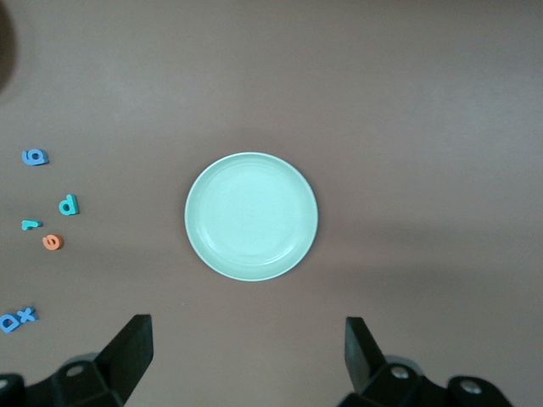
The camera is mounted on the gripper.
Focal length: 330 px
Can you estimate how wide the green plate actually is? Report lengths in cm.
My estimate is 19.9 centimeters.

Quick one: depth of the green plate? Report lengths in cm.
Approximately 51.6 centimeters.

